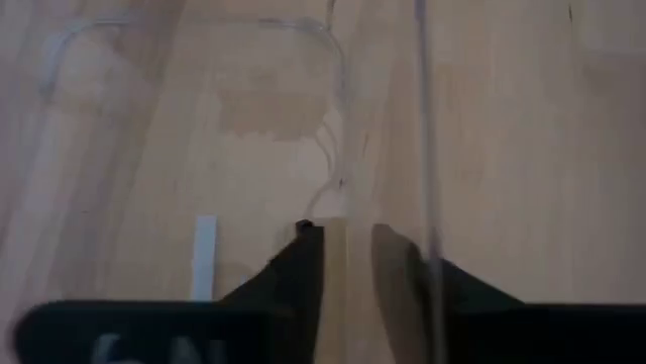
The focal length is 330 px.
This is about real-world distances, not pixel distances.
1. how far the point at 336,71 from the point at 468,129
6.8 cm.
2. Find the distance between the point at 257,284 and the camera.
6.6 cm.
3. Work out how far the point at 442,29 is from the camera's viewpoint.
16.2 cm.
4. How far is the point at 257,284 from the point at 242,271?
7.5 cm.
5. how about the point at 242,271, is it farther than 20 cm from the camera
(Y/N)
N.
